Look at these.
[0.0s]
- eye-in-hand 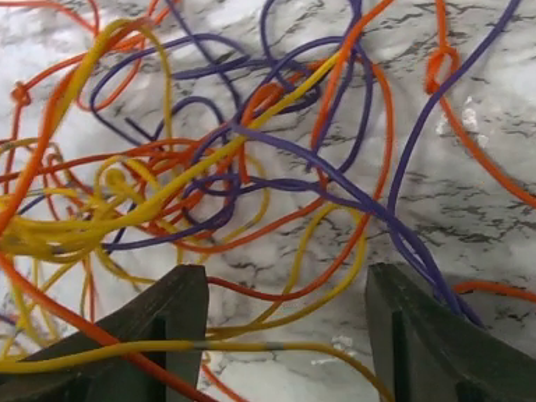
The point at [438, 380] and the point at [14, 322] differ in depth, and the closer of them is the point at [438, 380].
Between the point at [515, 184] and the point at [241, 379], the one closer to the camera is the point at [515, 184].
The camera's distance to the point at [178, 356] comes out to eleven centimetres.
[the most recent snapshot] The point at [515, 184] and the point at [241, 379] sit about eleven centimetres from each other.
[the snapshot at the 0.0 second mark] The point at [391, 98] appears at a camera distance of fifteen centimetres.
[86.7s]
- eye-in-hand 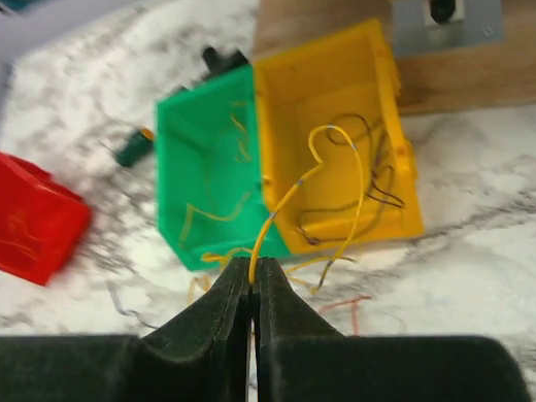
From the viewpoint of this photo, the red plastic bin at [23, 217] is sixty centimetres away.
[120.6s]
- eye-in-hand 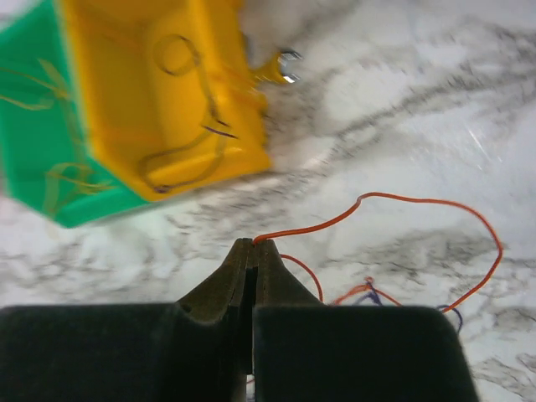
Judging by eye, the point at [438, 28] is twenty-four centimetres from the camera.
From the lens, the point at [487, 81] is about twenty-three centimetres away.
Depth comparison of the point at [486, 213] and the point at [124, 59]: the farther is the point at [124, 59].
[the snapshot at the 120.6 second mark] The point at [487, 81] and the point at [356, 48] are ten centimetres apart.
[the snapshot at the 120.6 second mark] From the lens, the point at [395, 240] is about twenty-six centimetres away.
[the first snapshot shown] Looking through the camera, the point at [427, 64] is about fourteen centimetres away.
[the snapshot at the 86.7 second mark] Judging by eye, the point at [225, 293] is ten centimetres from the camera.
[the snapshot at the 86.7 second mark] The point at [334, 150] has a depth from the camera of forty-one centimetres.
